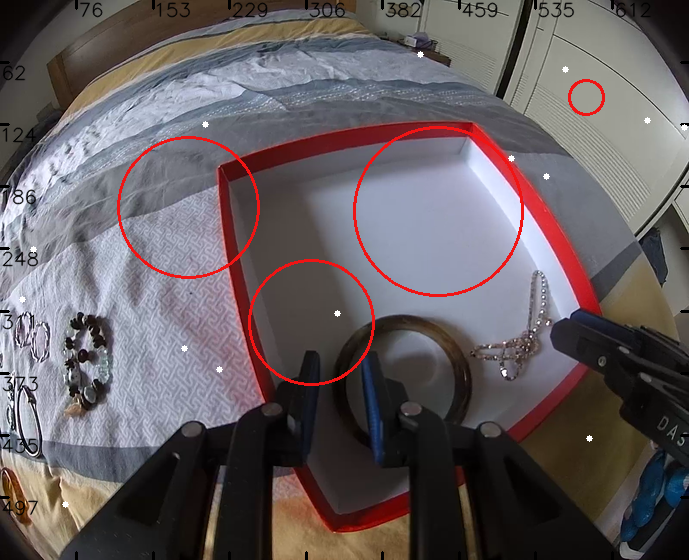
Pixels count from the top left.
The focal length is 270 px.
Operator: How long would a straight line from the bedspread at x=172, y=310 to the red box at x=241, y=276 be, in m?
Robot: About 0.057 m.
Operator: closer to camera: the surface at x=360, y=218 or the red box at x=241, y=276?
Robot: The red box at x=241, y=276 is nearer.
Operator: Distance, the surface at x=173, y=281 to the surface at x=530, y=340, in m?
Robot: About 0.237 m apart.
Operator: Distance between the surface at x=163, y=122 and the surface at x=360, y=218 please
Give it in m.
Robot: Close to 0.381 m.
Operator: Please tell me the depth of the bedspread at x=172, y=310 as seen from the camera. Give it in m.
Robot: That's 0.139 m.
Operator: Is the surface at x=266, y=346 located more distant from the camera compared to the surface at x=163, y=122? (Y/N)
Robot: N
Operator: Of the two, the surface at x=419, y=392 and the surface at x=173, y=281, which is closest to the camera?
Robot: The surface at x=419, y=392 is closer.
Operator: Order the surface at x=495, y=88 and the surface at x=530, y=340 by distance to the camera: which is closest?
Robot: It looks like the surface at x=530, y=340 is nearer.
